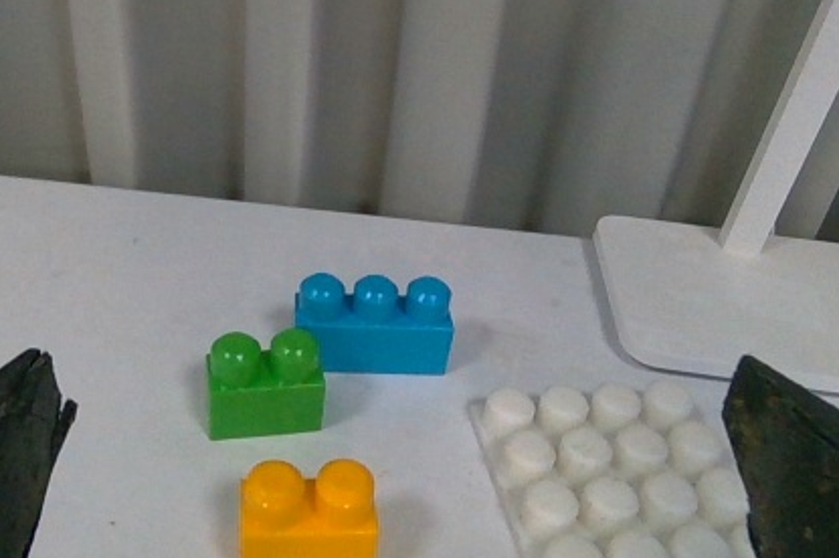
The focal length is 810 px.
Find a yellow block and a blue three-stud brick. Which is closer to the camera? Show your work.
Yellow block: pixel (310, 524), depth: about 36.7 cm
Blue three-stud brick: pixel (375, 324), depth: about 48.8 cm
Compare the depths: 36.7 < 48.8
Closer: yellow block
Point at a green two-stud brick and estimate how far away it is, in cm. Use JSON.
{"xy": [265, 385], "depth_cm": 44.0}
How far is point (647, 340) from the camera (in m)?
0.526
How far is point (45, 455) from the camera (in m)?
0.094
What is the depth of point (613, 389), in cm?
47.3
